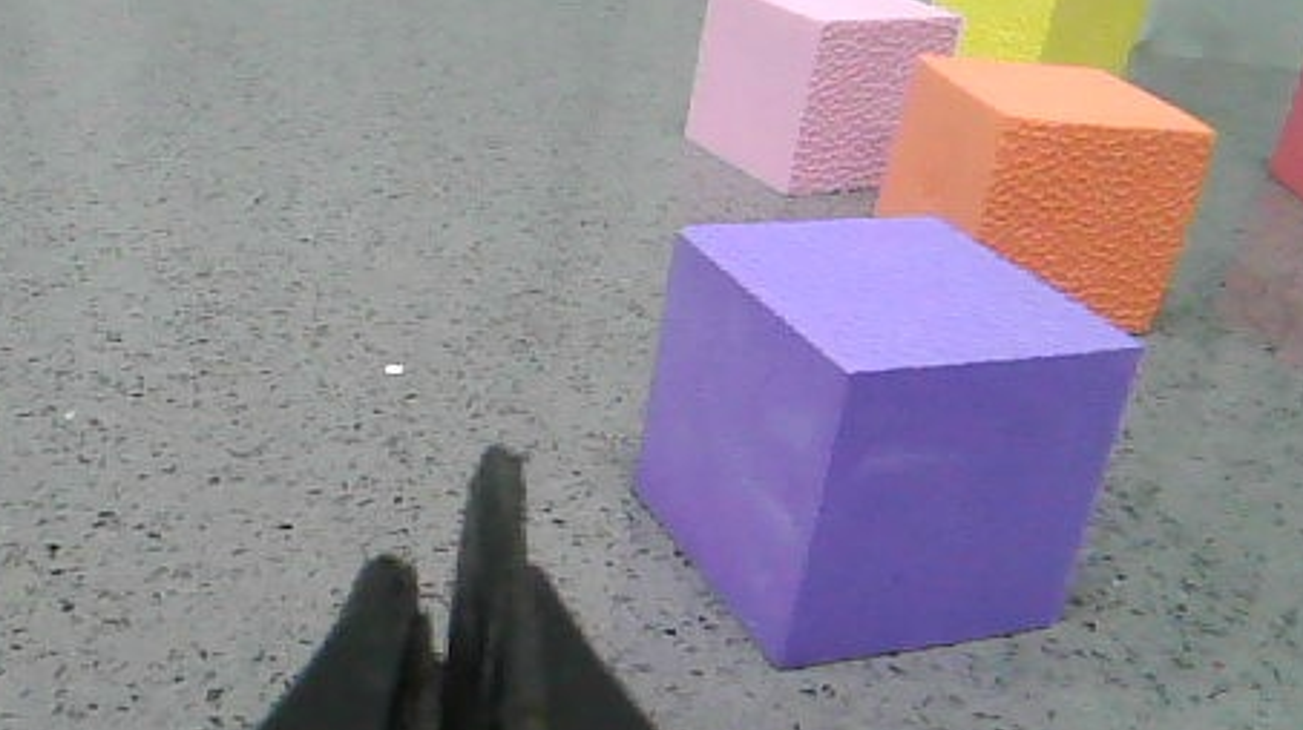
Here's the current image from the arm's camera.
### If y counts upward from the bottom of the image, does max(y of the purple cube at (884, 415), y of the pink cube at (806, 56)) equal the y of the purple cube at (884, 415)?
no

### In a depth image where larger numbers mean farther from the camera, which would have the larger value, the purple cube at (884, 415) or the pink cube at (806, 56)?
the pink cube

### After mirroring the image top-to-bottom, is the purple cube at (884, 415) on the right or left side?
right

